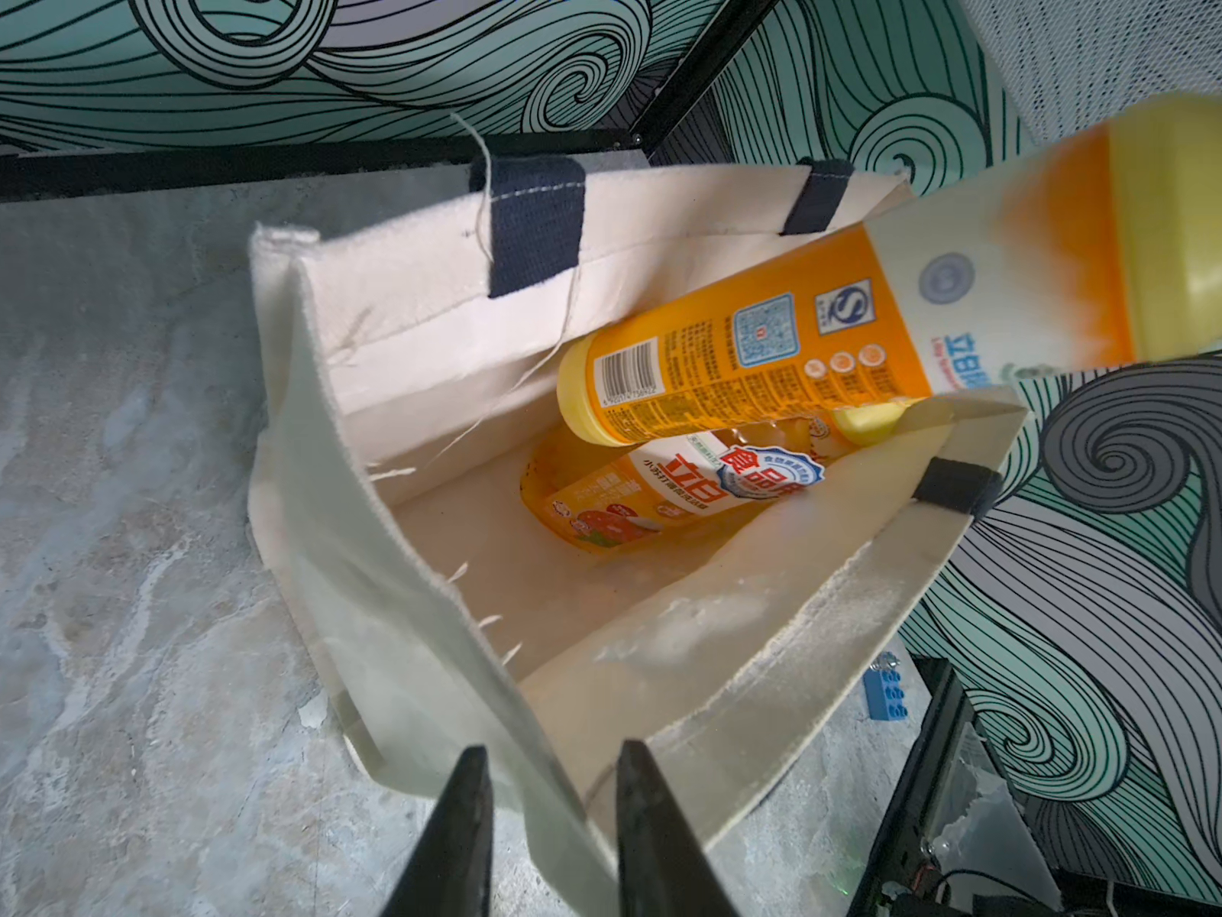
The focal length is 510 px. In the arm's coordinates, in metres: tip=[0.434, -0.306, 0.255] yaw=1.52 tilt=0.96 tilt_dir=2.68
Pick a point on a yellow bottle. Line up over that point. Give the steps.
Yellow bottle: pixel (1110, 250)
Where the gripper would land: (342, 713)
Gap right in the picture ≈ 0.096 m
Gap up in the picture ≈ 0.094 m
Picture right, in the arm's axes = (cos(yaw), sin(yaw)) = (cos(1.52), sin(1.52)) = (0.051, 0.999)
Picture up, in the arm's axes = (-sin(yaw), cos(yaw)) = (-0.999, 0.051)
Move = gap right × picture right + gap up × picture up = 0.096 × (0.051, 0.999) + 0.094 × (-0.999, 0.051) = (-0.089, 0.101) m
New position = tip + move = (0.434, -0.306) + (-0.089, 0.101) = (0.345, -0.205) m
Distance to move = √((-0.089)² + 0.101²) = 0.135 m
Already lined up (within 0.02 m)? 0.135 ≥ 0.02, so no
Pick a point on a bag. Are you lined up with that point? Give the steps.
Bag: pixel (743, 641)
Where the gripper would land: (342, 713)
Gap right in the picture ≈ 0.101 m
Gap up in the picture ≈ 0.025 m
Picture right, in the arm's axes = (cos(yaw), sin(yaw)) = (cos(1.52), sin(1.52)) = (0.051, 0.999)
Picture up, in the arm's axes = (-sin(yaw), cos(yaw)) = (-0.999, 0.051)
Move = gap right × picture right + gap up × picture up = 0.101 × (0.051, 0.999) + 0.025 × (-0.999, 0.051) = (-0.020, 0.102) m
New position = tip + move = (0.434, -0.306) + (-0.020, 0.102) = (0.414, -0.204) m
Distance to move = √((-0.020)² + 0.102²) = 0.104 m
Lined up (within 0.02 m)? 0.104 ≥ 0.02, so no
